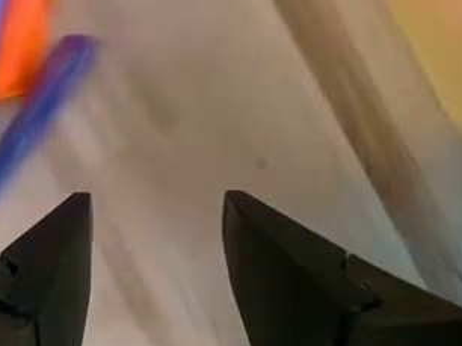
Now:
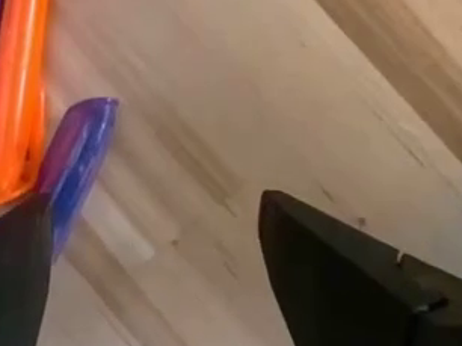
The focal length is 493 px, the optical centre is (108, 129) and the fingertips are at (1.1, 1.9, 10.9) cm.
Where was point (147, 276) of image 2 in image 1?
[98, 174]
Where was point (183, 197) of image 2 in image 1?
[133, 118]
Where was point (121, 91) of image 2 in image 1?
[103, 31]
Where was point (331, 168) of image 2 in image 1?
[248, 117]
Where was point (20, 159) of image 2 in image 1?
[18, 71]
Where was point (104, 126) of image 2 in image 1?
[83, 59]
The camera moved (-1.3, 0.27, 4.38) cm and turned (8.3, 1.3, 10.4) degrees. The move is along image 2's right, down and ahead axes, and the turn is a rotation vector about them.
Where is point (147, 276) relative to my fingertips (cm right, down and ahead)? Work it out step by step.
Same point in image 1: (98, 174)
Lens distortion: small
Without the rotation = (98, 174) rotated by (-8.3, -1.3, -10.4) degrees = (102, 249)
Parallax in x = 102 − 147 = -45 px
Pixels from centre = 102 − 108 = -6 px
Depth = (focal length × move right − pixels from centre × move ahead) / parallax = (493 × (-1.3) − (-6) × 4.38) / (-45) = (-640.9 − (-26.28)) / (-45) = -614.62 / (-45) = 13.7 cm
Right of the camera = (x − centre x) × depth / focal length = (147 − 108) × 13.7 / 493 = 1.1 cm
Down from the camera = (y − centre y) × depth / focal length = (276 − 129) × 13.7 / 493 = 4.1 cm
Offset = (right, down, depth) − fingertips = (1.1, 4.1, 13.7) − (1.1, 1.9, 10.9) = (0.0, 2.2, 2.8) cm
Would closing now pinch that exact spot? no
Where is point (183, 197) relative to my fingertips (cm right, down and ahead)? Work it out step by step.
Same point in image 1: (133, 118)
Lens distortion: small
Without the rotation = (133, 118) rotated by (-8.3, -1.3, -10.4) degrees = (126, 186)
Parallax in x = 126 − 183 = -57 px
Pixels from centre = 126 − 108 = 18 px
Depth = (focal length × move right − pixels from centre × move ahead) / parallax = (493 × (-1.3) − 18 × 4.38) / (-57) = (-640.9 − 78.84) / (-57) = -719.74 / (-57) = 12.6 cm
Right of the camera = (x − centre x) × depth / focal length = (183 − 108) × 12.6 / 493 = 1.9 cm
Down from the camera = (y − centre y) × depth / focal length = (197 − 129) × 12.6 / 493 = 1.7 cm
Offset = (right, down, depth) − fingertips = (1.9, 1.7, 12.6) − (1.1, 1.9, 10.9) = (0.8, -0.2, 1.7) cm
Would closing now pinch that exact spot? no
